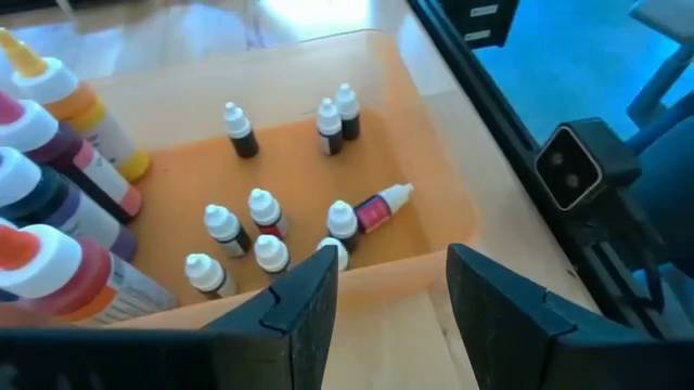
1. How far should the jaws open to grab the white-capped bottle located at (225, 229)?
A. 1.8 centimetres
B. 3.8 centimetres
A.
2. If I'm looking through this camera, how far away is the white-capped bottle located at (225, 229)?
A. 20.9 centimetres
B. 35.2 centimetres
A.
